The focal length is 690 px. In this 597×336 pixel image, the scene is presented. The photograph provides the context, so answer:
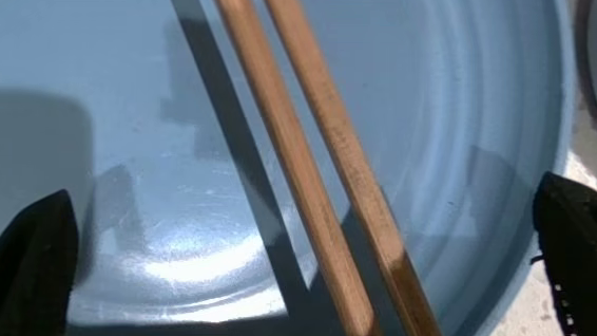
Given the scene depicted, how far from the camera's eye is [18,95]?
0.175 meters

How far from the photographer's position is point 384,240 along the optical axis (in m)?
0.154

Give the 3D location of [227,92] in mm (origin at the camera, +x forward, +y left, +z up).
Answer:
(187, 20, 20)

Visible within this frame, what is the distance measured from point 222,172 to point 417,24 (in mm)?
71

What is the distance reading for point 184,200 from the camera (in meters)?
0.179

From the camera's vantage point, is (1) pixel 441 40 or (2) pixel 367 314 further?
(1) pixel 441 40

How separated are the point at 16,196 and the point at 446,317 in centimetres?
11.3

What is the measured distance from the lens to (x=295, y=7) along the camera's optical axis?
0.162 m

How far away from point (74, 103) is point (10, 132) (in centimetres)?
1.8

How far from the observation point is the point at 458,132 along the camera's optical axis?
0.195 meters

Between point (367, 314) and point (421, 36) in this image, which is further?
point (421, 36)

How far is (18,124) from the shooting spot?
0.174 m

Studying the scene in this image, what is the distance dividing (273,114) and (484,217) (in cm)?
6.8

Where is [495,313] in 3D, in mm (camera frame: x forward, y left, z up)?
(164, -47, -35)

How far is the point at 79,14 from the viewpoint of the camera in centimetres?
18.3

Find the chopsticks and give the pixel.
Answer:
[313, 197]

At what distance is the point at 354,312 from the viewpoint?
5.72 inches
